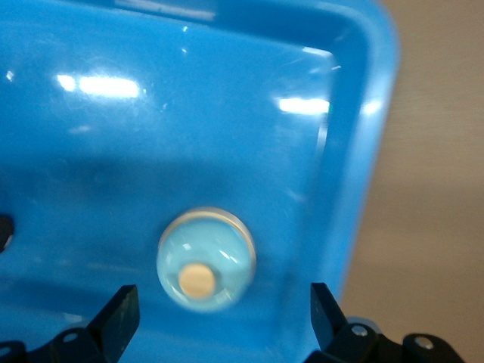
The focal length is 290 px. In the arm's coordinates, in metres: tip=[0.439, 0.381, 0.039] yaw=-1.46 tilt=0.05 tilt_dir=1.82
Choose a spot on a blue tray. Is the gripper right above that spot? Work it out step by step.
Blue tray: pixel (148, 110)
Spot straight below the gripper: (225, 283)
Offset right in the image ≈ -0.052 m
Offset up in the image ≈ 0.104 m
Image right, in the arm's axes = (cos(yaw), sin(yaw)) = (cos(-1.46), sin(-1.46)) = (0.111, -0.994)
Image up, in the arm's axes = (-sin(yaw), cos(yaw)) = (0.994, 0.111)
Move = offset right * image right + offset up * image up = -0.052 * (0.111, -0.994) + 0.104 * (0.994, 0.111) = (0.098, 0.063) m
Target = tip + move = (0.439, 0.381) + (0.098, 0.063) = (0.537, 0.444) m
Distance to move = sqrt(0.098^2 + 0.063^2) = 0.117 m
Lined up (within 0.02 m)? 0.117 >= 0.02, so no
